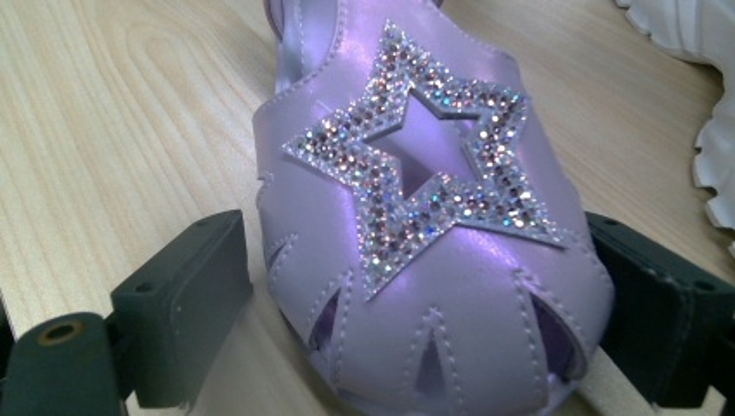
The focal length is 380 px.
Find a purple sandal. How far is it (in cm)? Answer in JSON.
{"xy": [439, 285], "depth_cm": 5.5}
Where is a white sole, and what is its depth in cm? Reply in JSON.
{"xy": [687, 26], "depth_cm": 13.4}
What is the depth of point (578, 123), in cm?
12.8
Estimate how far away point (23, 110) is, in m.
0.133
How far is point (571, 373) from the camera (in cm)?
6.2
